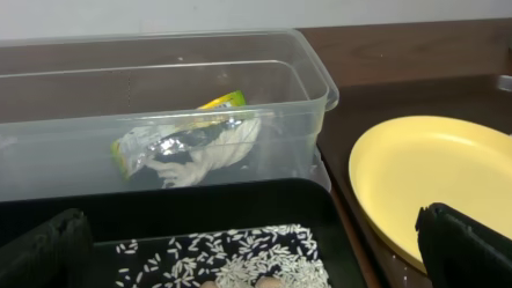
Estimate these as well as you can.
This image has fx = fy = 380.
How far across, left or right, is the brown serving tray located at (492, 100) from the jaws? Roughly is fine. Tell me briefly. Close to 28 centimetres right.
Is the brown serving tray located at (492, 100) beyond where the jaws end up after a 80 centimetres advance along their pointing direction? no
The yellow plate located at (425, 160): how far in front of the fingers, along the direction the hand points? Roughly is fine. Tell me briefly. 21 centimetres ahead.
What is the depth value of the black tray located at (286, 201)? Roughly is fine. Tell me briefly. Around 27 centimetres.
In this wrist-cam shot, is the black tray located at (286, 201) on the left or the right side of the fingers? Tell me briefly. Confirmed: right.
Lateral shift needed to align the end effector with the yellow plate? Roughly is fine. Tell me briefly. Should be 16 centimetres right.
